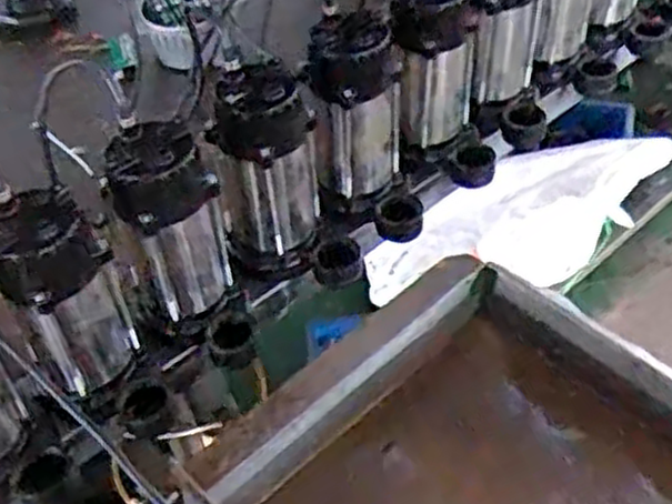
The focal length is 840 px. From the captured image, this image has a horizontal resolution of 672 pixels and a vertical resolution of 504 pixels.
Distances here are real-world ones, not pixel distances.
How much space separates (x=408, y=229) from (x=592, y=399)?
0.28 metres

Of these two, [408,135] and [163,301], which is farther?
[408,135]

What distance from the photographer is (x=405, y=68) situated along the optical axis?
3.173ft

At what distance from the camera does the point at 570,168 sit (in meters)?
1.58

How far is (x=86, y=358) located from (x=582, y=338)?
0.53 metres

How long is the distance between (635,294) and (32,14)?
1.38 m

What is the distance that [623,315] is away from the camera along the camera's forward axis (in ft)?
6.11

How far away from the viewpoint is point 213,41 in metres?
1.22

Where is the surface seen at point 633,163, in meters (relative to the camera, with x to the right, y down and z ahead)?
(0.519, -0.154, 1.483)

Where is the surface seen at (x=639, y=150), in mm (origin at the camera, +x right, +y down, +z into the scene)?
(529, -177, 1485)

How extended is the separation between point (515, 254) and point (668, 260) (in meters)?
0.72

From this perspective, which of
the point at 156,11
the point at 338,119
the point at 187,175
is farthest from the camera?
the point at 156,11

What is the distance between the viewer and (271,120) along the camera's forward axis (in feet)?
2.70

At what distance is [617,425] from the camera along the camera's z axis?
0.92 meters

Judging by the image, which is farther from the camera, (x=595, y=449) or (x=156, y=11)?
(x=156, y=11)

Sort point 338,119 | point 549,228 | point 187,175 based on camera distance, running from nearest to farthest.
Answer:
point 187,175 → point 338,119 → point 549,228

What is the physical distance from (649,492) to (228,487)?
447 millimetres

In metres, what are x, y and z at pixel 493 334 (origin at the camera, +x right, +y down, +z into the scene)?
(0.187, 0.098, 0.998)

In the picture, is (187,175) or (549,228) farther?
(549,228)

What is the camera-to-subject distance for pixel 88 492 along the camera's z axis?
787mm

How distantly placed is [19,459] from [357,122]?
489mm

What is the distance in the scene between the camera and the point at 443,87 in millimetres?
1022

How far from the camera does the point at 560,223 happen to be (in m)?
1.46
